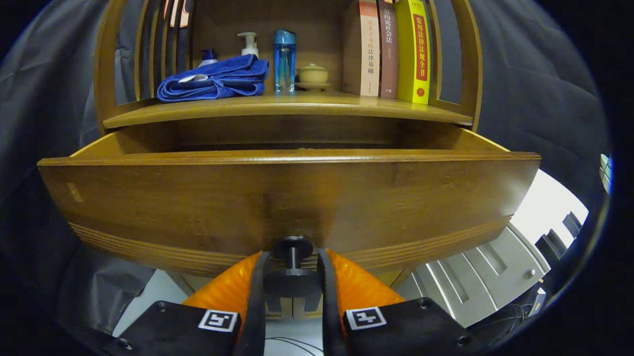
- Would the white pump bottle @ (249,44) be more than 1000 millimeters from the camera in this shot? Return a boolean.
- false
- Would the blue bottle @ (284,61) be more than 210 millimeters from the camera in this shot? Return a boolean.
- true
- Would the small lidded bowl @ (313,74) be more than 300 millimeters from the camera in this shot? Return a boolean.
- true
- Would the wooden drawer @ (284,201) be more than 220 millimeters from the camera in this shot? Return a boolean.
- false
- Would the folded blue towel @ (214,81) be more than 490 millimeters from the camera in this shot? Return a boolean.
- false
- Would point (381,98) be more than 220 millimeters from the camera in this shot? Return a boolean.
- true
